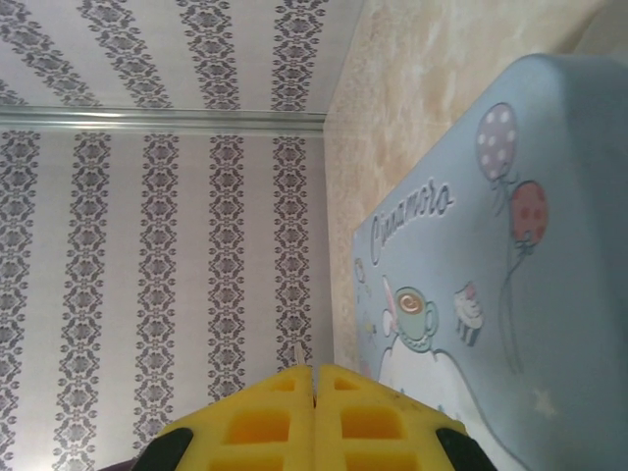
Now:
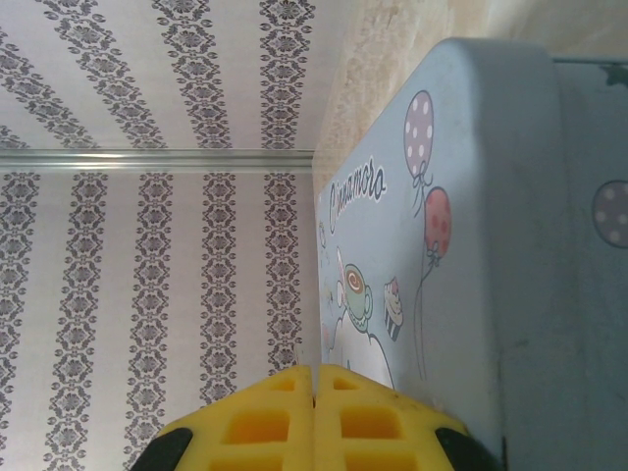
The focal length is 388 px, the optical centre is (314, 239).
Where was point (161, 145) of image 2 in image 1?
[166, 105]
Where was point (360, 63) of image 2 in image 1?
[389, 14]
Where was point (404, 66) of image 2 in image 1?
[450, 13]
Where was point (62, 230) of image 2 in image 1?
[65, 192]
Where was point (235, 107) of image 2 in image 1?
[246, 64]
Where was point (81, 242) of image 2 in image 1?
[86, 205]
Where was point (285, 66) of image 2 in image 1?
[301, 19]
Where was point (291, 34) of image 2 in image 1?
out of view
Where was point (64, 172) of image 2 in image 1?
[65, 131]
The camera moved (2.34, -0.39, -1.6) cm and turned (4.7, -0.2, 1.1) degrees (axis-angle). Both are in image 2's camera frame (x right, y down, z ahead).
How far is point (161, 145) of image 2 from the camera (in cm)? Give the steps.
In image 1: (166, 105)
Lens distortion: small
Without the rotation = (166, 105) rotated by (-4.7, 0.2, -1.1) degrees = (169, 143)
Shift in x = 169 - 161 = 8 px, too small to triangulate
Estimated depth: about 80.9 cm
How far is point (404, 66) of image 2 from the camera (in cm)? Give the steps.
In image 1: (450, 13)
Lens distortion: small
Without the rotation = (450, 13) rotated by (-4.7, 0.2, -1.1) degrees = (442, 51)
Shift in x = 442 - 404 = 38 px
Pixels from centre = 442 - 314 = 128 px
Depth = (focal length * move right - pixels from centre * move ahead) / shift = (388 * 2.34 - 128 * (-1.6)) / 38 = (907.92 - (-204.8)) / 38 = 1112.72 / 38 = 29.3 cm
